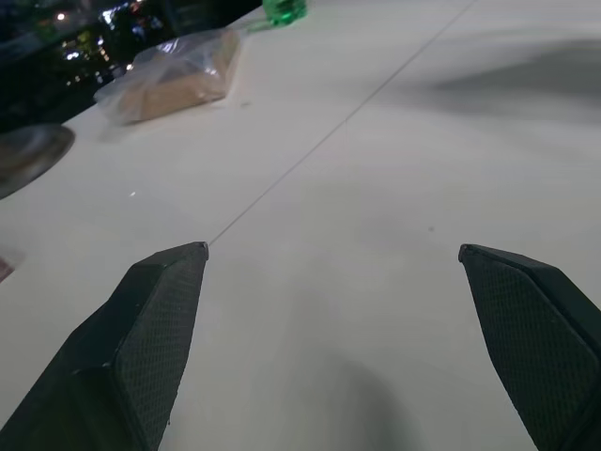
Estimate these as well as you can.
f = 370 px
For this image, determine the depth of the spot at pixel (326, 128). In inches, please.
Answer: about 11.9 inches
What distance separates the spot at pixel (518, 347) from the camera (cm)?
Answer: about 7.7 centimetres
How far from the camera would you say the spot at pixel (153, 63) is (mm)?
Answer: about 448 millimetres
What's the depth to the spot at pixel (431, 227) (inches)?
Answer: about 7.7 inches
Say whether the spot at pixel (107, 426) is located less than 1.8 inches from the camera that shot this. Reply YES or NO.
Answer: NO
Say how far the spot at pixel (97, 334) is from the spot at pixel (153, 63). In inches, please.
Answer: about 18.5 inches
